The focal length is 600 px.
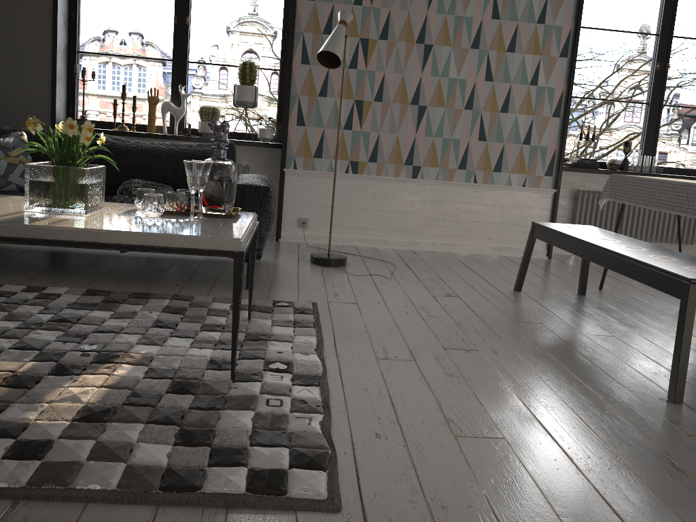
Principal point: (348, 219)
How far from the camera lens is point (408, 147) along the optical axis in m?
4.95

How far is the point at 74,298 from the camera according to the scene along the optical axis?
2.86m

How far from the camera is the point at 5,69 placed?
4619mm

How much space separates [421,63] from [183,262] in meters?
2.46

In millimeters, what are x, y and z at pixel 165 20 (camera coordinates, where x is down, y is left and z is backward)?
(-11245, 10303, -33951)

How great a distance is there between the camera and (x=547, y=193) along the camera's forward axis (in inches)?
200

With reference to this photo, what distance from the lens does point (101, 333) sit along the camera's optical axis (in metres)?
2.41

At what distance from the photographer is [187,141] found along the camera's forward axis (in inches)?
200

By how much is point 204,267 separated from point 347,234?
1532 mm

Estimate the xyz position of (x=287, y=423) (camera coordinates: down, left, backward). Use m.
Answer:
(0.60, 0.18, -1.76)

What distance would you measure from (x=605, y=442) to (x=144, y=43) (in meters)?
36.1

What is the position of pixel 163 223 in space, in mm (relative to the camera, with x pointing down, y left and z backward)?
(15, 662, -2157)

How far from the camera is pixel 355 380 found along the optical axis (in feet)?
7.13

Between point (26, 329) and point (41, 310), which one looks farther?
point (41, 310)

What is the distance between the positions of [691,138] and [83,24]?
36766 mm

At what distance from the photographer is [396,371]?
230 cm

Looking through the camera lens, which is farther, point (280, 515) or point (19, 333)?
point (19, 333)

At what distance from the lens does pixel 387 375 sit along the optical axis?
2251 mm

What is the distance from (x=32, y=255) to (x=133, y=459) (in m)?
2.67

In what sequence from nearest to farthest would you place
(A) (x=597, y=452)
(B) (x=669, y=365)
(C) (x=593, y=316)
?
(A) (x=597, y=452) → (B) (x=669, y=365) → (C) (x=593, y=316)

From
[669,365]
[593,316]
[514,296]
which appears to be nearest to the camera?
[669,365]

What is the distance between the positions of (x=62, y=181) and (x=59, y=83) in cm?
294
